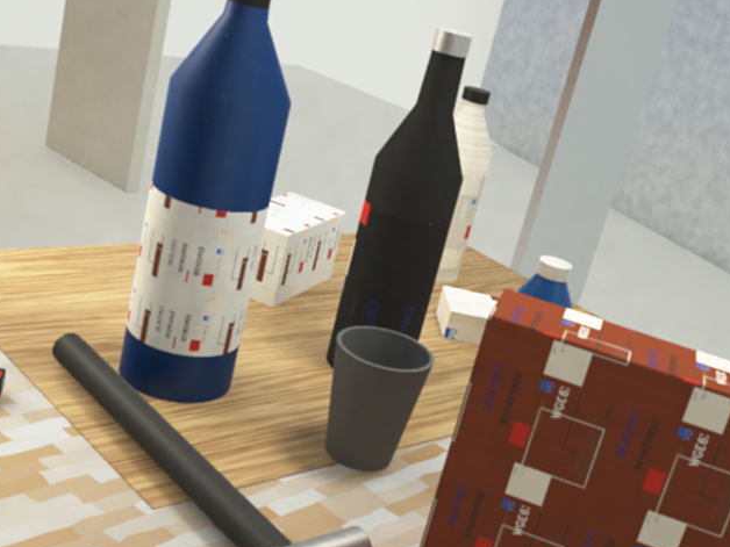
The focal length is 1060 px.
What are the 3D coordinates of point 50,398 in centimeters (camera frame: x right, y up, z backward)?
(-22.5, -9.0, -76.6)

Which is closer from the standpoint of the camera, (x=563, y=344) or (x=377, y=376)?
(x=563, y=344)

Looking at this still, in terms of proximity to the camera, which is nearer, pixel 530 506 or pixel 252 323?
pixel 530 506

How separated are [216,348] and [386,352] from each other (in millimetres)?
127

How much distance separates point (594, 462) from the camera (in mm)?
595

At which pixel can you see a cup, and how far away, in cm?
[373, 395], 74.2 cm

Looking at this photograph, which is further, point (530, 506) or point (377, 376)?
point (377, 376)

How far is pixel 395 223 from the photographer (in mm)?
864

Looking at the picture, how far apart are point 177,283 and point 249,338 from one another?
182 mm

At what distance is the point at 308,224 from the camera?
40.91 inches

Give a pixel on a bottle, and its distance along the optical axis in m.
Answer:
(207, 209), 0.751 m

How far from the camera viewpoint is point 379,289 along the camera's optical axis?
88.3 centimetres

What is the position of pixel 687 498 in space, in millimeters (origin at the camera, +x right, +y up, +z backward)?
(179, -125, -584)

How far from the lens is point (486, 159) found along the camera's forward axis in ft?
3.828

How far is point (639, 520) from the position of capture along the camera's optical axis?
596 mm

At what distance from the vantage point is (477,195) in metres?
1.182

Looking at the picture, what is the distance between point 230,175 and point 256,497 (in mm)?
222

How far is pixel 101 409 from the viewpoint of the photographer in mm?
768

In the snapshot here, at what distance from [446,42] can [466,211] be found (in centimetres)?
36.5
